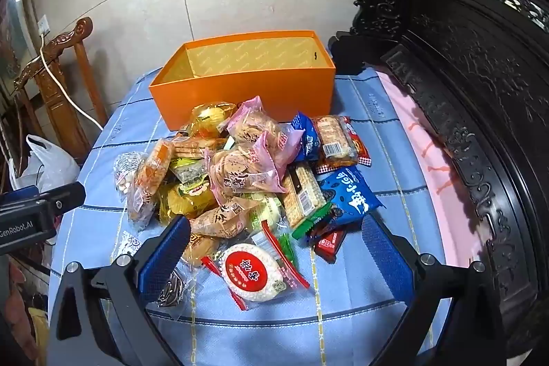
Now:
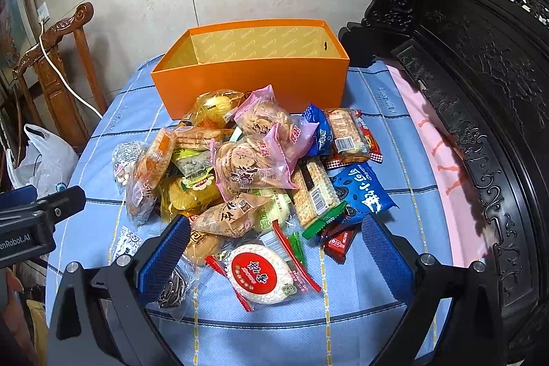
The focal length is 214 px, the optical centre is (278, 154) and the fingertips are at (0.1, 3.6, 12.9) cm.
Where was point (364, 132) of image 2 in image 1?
[352, 137]
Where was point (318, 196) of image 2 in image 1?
[305, 198]
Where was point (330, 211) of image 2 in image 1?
[316, 211]
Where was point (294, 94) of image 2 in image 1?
[285, 104]
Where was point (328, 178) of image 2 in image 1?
[316, 182]
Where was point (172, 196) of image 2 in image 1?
[170, 201]
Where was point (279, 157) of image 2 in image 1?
[268, 163]
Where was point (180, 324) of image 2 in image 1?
[178, 323]
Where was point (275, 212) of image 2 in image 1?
[266, 214]
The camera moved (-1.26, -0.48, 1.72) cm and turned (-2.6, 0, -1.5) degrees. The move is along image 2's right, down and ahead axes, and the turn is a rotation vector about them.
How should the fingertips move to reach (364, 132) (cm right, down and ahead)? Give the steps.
In image 1: (352, 137)
Lens distortion: too large to triangulate
Depth ~ 32.2 cm
Right of the camera ~ 13.9 cm
Down from the camera ~ -3.6 cm
From the fingertips = (right, down, depth) - fingertips = (13.9, -3.6, 32.2) - (0.1, 3.6, 12.9) = (13.8, -7.2, 19.3) cm
Between the fingers? no
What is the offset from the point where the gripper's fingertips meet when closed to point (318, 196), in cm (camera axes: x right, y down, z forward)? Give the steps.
In image 1: (305, 198)
Lens distortion: small
Without the rotation = (305, 198) rotated by (2.6, 0, 1.5) degrees = (304, 189)
Shift in x = 304 - 318 = -14 px
Pixels from centre = 304 - 278 = 26 px
Depth = (focal length * move right - pixels from centre * move ahead) / shift = (214 * (-1.26) - 26 * 1.72) / (-14) = (-269.64 - 44.72) / (-14) = -314.36 / (-14) = 22.5 cm
Right of the camera ~ 4.3 cm
Down from the camera ~ 4.6 cm
From the fingertips = (right, down, depth) - fingertips = (4.3, 4.6, 22.5) - (0.1, 3.6, 12.9) = (4.2, 1.0, 9.6) cm
Between the fingers? no
